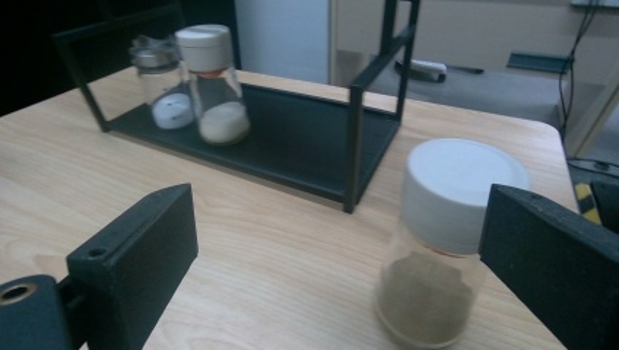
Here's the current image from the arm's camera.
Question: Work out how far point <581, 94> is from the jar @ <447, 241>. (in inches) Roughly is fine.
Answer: 62 in

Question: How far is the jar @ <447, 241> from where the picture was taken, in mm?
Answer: 155 mm

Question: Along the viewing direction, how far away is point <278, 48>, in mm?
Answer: 1921 mm

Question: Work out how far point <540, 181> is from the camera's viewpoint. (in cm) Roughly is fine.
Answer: 35 cm

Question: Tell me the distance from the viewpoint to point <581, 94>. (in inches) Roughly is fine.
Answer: 51 in

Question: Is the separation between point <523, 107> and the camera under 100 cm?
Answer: no

